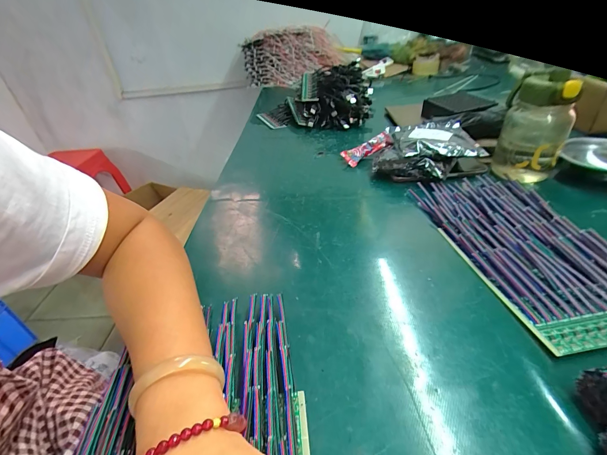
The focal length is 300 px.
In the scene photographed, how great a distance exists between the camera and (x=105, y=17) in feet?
3.838

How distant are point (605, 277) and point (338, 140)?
1.724ft

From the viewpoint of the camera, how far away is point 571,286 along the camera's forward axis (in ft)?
1.038

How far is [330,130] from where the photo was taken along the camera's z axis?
2.462 feet

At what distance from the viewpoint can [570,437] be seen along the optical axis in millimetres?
213

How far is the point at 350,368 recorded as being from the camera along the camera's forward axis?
261mm

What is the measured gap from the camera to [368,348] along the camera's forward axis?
0.903 feet

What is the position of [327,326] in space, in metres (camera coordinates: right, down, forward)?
(0.023, 0.097, 0.295)

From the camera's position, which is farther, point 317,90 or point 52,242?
point 317,90

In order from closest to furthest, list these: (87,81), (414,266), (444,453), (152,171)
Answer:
(444,453) < (414,266) < (87,81) < (152,171)

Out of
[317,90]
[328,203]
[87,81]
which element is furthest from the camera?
[87,81]

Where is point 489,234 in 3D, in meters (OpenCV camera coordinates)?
(0.237, 0.009, 0.382)

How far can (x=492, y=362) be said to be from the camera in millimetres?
260

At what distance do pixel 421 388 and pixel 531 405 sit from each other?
0.263 feet

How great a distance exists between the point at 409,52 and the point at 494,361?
1.301 metres

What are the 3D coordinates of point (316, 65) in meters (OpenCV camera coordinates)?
(0.049, -0.632, 1.170)

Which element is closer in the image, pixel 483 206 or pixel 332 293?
pixel 332 293

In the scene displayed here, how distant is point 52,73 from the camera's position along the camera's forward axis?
1364mm

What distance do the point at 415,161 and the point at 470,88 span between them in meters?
0.752

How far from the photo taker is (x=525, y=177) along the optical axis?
1.635ft

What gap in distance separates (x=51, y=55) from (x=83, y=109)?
23.4 centimetres

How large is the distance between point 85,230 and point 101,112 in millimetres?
1575

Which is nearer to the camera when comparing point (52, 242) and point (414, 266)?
point (52, 242)
